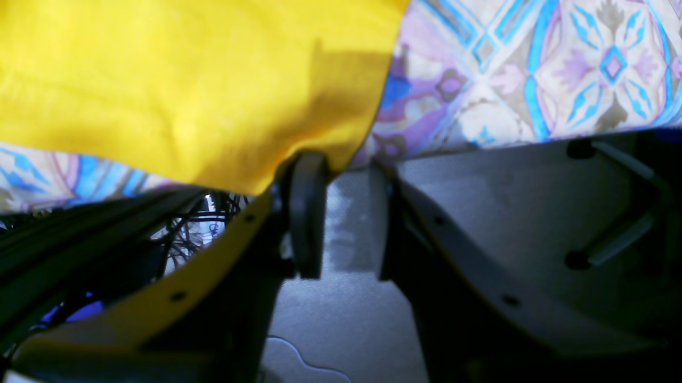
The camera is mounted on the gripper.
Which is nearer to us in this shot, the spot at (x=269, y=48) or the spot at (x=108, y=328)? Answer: the spot at (x=108, y=328)
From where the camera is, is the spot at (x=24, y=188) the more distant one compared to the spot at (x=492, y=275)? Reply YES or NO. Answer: YES
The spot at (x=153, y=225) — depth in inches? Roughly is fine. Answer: 16 inches
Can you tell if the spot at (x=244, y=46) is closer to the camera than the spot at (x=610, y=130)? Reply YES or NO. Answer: YES
